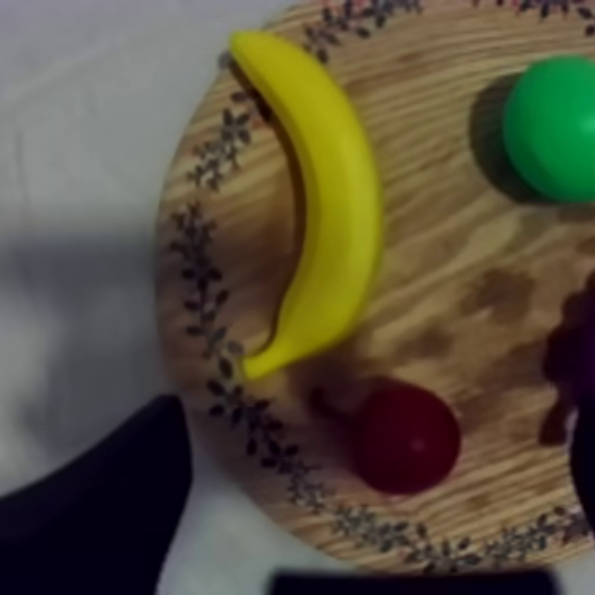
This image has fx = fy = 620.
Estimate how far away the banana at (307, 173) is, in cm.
27.1
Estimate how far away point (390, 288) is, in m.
0.295
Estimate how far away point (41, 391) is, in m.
0.273
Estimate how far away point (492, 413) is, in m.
0.303
